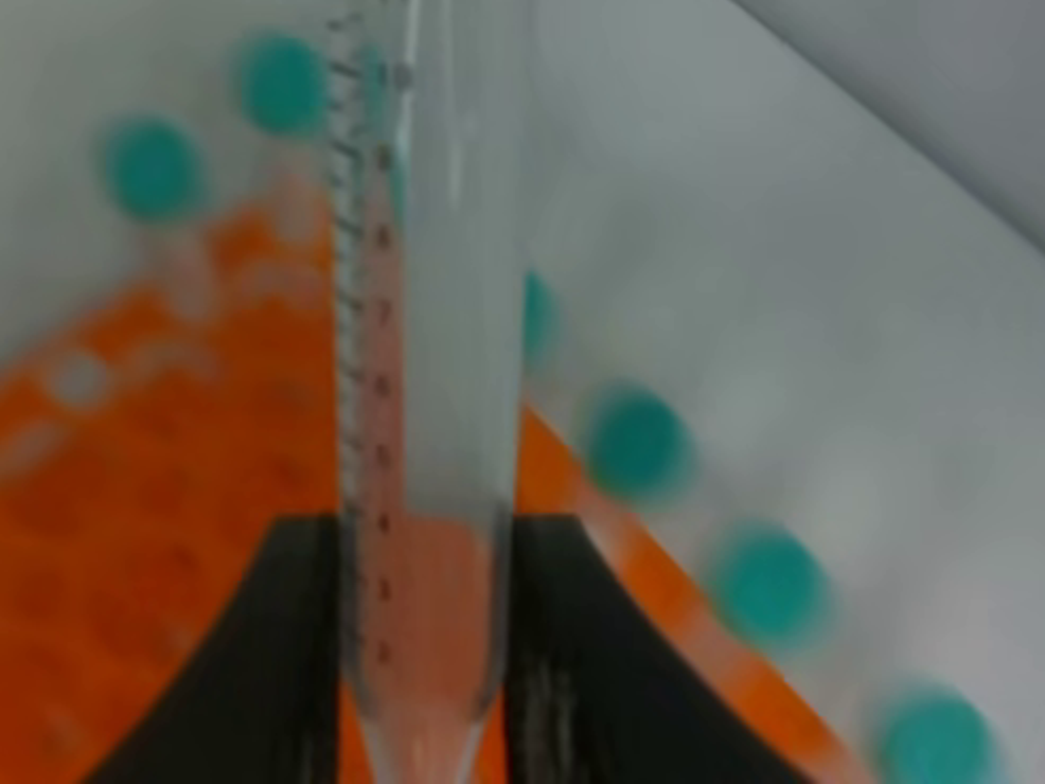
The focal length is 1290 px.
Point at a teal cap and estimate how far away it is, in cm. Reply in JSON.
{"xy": [766, 588], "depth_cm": 25.2}
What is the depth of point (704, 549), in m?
0.280
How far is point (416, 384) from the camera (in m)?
0.115
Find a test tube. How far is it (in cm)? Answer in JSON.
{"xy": [153, 168], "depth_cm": 27.4}
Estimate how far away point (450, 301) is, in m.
0.115
